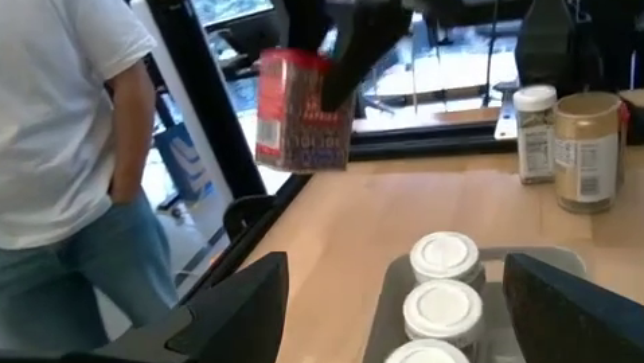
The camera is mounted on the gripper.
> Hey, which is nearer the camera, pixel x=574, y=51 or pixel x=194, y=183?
Pixel x=574, y=51.
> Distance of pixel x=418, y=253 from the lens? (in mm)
288 millimetres.
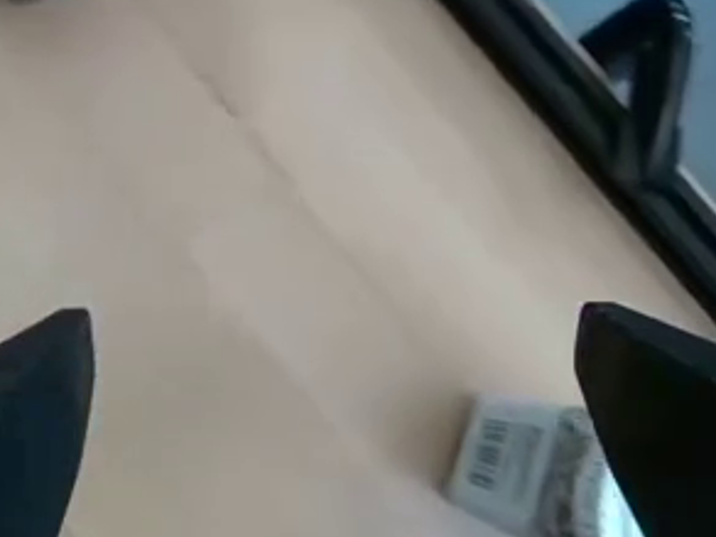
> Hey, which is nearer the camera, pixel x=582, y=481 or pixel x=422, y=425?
Pixel x=582, y=481.
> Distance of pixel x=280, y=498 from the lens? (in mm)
296 millimetres.
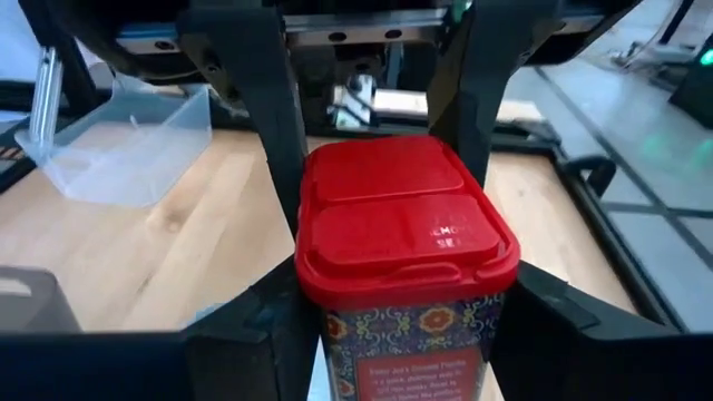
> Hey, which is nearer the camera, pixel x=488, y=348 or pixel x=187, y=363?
Pixel x=187, y=363.
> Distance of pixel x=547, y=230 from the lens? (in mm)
437 millimetres.
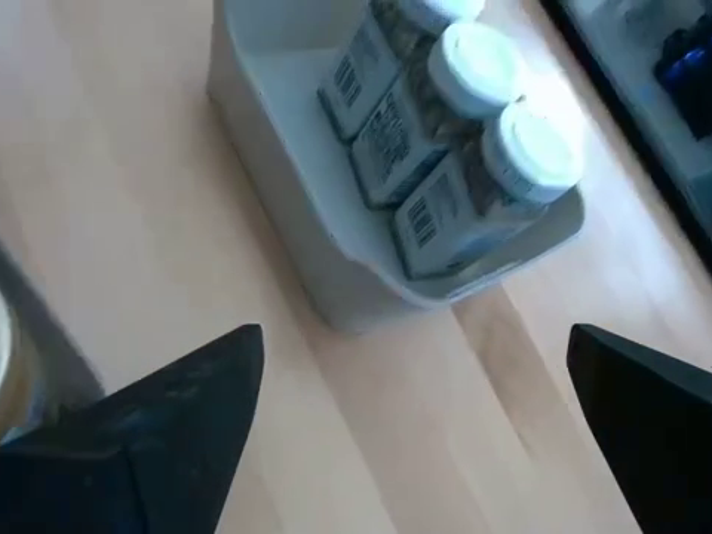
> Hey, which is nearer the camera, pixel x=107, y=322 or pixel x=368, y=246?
Pixel x=107, y=322.
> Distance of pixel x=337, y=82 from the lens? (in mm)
282 millimetres.
